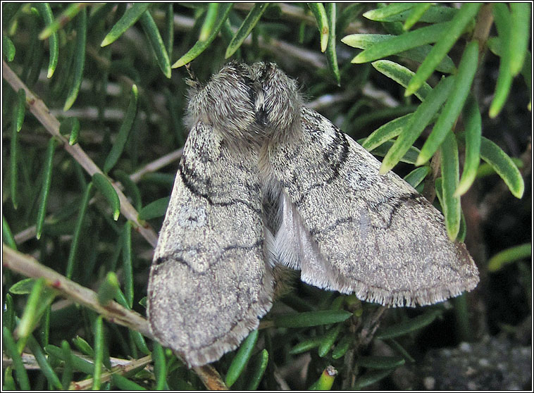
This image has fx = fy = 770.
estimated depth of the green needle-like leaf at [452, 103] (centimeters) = 5.7
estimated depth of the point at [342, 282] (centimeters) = 6.9
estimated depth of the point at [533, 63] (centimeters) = 5.8
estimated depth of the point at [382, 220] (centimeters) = 7.0
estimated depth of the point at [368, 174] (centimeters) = 7.3
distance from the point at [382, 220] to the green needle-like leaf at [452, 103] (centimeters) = 1.6
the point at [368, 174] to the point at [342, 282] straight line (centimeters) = 1.1
